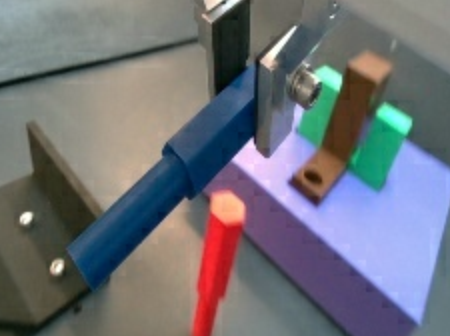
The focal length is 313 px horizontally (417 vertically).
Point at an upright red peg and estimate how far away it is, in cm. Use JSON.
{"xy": [215, 268], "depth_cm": 19.3}
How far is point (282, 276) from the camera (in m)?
0.295
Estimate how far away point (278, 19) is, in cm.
56.3
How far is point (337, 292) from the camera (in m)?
0.261
